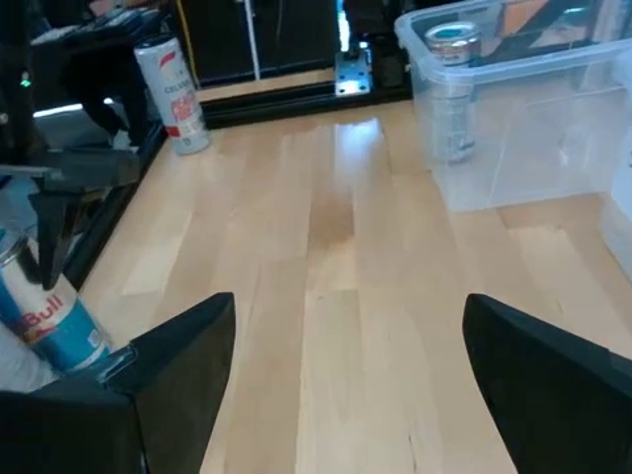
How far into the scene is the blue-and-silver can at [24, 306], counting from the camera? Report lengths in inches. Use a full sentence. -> The blue-and-silver can at [24, 306] lies at roughly 11.3 in from the camera.
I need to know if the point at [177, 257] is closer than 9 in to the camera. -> No
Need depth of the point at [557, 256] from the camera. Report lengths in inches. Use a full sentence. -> The distance from the camera to the point at [557, 256] is 14.5 in.
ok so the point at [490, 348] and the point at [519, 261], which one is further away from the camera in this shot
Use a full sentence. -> Of the two, the point at [490, 348] and the point at [519, 261], the farther is the point at [519, 261].
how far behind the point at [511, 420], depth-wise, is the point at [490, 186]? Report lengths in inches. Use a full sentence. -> The point at [490, 186] sits deeper in the scene than the point at [511, 420], by 12.8 in.
